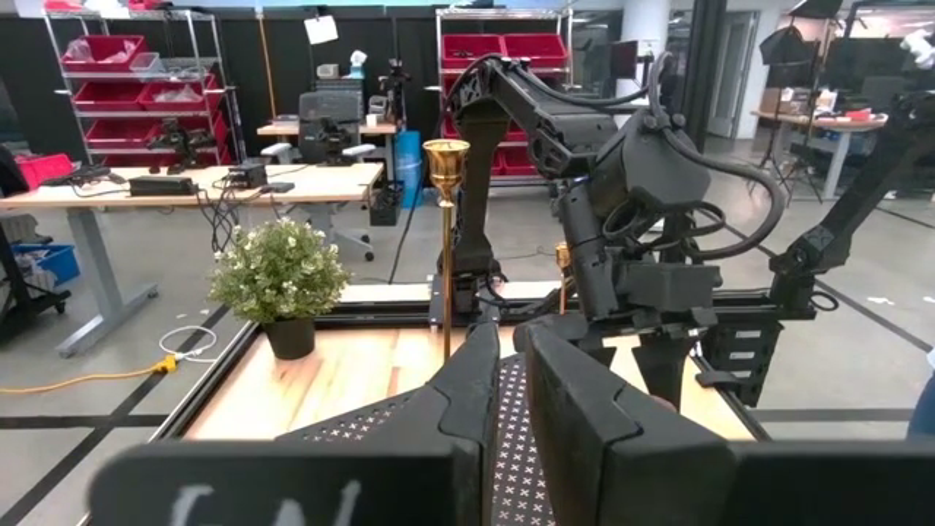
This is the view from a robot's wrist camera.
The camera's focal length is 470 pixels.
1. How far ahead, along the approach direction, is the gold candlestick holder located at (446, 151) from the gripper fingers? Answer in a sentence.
In the pointing direction, the distance still to close between the jaws and the gold candlestick holder located at (446, 151) is 24.2 cm.
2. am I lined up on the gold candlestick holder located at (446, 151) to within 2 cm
Nope
